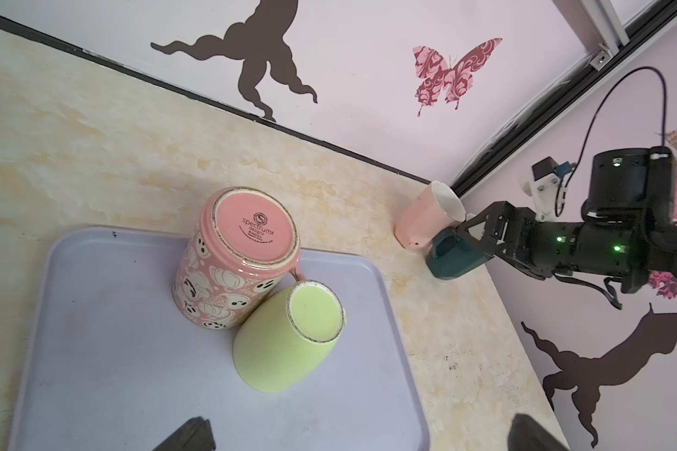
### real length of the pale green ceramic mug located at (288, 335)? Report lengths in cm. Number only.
11.8

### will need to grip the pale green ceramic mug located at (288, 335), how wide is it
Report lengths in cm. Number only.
7.3

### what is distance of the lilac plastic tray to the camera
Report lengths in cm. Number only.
25.6

